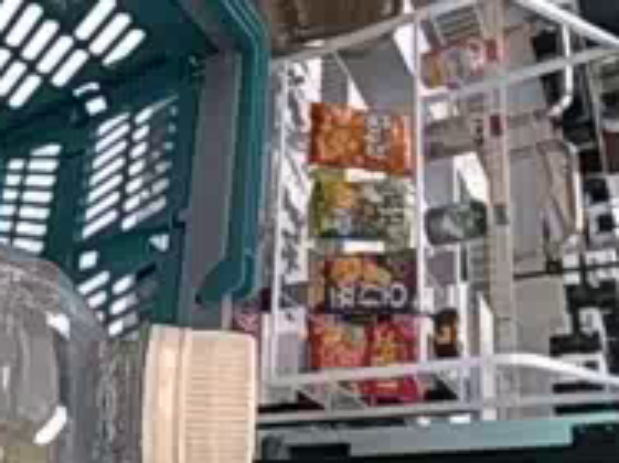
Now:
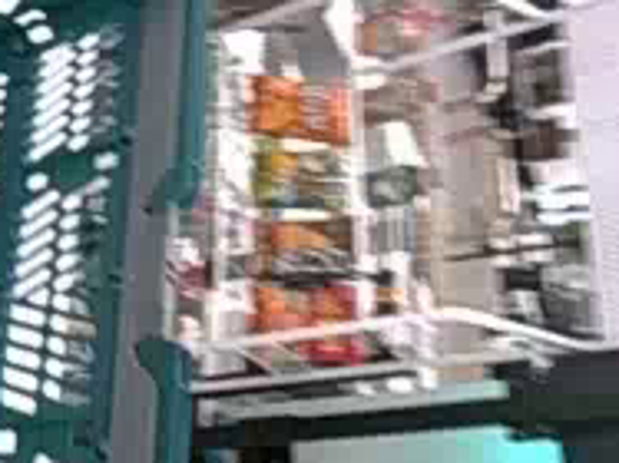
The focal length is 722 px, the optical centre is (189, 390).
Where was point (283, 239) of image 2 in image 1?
[340, 271]
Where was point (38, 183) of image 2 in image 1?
[89, 262]
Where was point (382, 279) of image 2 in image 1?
[442, 318]
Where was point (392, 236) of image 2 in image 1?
[453, 266]
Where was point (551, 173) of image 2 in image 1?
out of view
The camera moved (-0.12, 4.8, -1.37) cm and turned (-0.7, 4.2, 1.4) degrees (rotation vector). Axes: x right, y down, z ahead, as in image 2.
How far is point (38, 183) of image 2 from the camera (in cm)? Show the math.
Match in image 1: (89, 262)
Lens distortion: small
Without the rotation = (89, 262) rotated by (0.7, -4.2, -1.4) degrees = (31, 254)
Shift in y = 254 - 183 = 71 px
Pixels from centre = 254 - 390 = -136 px
Depth = (focal length * move down - pixels from centre * move ahead) / shift = (722 * 4.8 - (-136) * (-1.37)) / 71 = (3465.6 - 186.32) / 71 = 3279.28 / 71 = 46.2 cm
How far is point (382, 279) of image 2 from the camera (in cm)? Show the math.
Match in image 1: (442, 318)
Lens distortion: small
Without the rotation = (442, 318) rotated by (0.7, -4.2, -1.4) degrees = (382, 305)
Shift in y = 305 - 279 = 26 px
Pixels from centre = 305 - 390 = -85 px
Depth = (focal length * move down - pixels from centre * move ahead) / shift = (722 * 4.8 - (-85) * (-1.37)) / 26 = (3465.6 - 116.45) / 26 = 3349.15 / 26 = 128.8 cm
